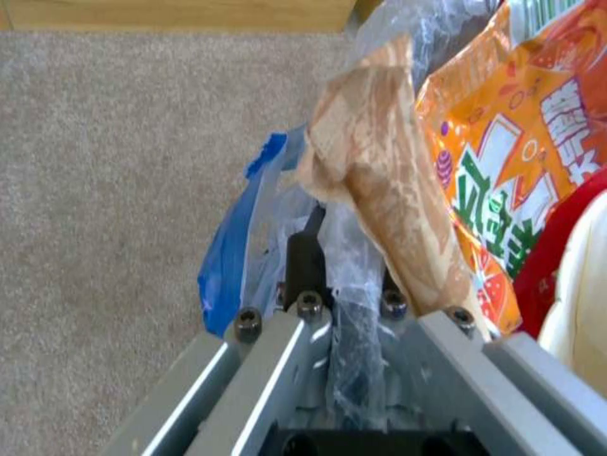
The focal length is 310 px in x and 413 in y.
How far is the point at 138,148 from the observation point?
431 millimetres

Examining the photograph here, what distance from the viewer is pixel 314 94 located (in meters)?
0.602

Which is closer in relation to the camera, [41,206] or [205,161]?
[41,206]

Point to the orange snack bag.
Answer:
(506,189)

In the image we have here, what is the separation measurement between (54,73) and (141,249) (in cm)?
21.9

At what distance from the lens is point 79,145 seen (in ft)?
1.314

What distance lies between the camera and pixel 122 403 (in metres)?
0.347

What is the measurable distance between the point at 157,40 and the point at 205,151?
0.526ft

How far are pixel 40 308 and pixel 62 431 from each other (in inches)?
4.08

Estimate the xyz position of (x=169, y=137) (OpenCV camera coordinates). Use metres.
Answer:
(-0.197, -0.102, 0.455)

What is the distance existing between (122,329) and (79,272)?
71mm

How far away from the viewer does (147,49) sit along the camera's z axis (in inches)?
18.83

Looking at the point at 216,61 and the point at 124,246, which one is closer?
the point at 124,246

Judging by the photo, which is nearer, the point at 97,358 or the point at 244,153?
the point at 97,358

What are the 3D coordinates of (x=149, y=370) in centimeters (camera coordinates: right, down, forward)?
(-18.3, 12.6, 36.6)

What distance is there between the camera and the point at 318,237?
0.391 ft

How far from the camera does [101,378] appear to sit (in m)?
0.345

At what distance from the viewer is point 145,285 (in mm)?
389
